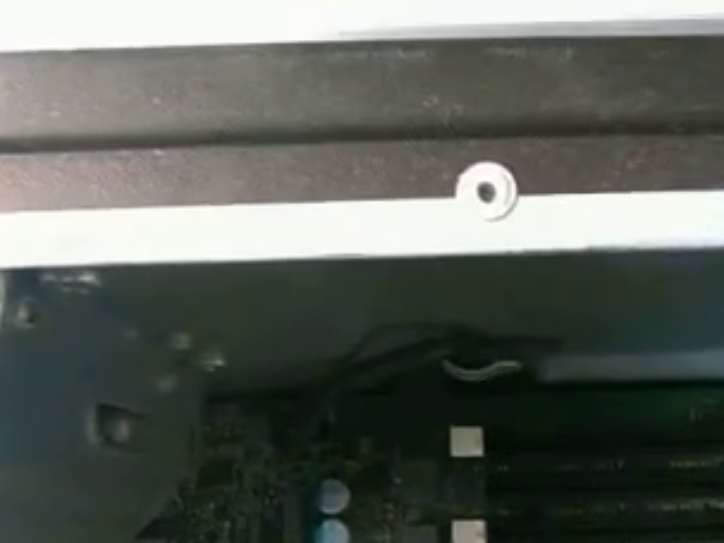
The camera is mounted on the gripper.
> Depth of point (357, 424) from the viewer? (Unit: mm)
226 mm.
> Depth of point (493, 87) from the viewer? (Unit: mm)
82 mm.
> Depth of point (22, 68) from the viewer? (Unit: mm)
86 mm.
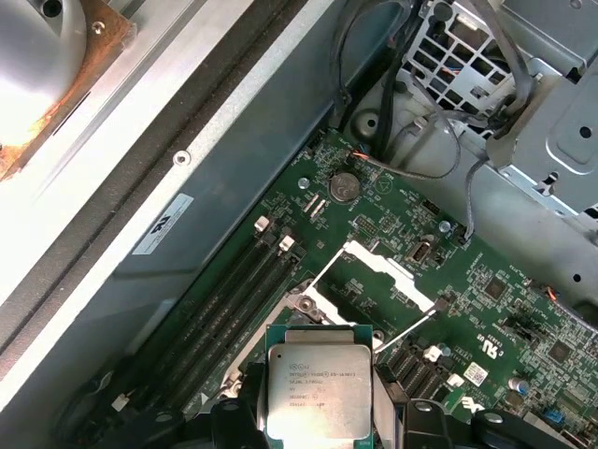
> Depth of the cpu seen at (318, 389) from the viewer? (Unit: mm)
144 mm.
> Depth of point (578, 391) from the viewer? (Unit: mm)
241 mm.
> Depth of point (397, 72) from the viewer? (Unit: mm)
270 mm.
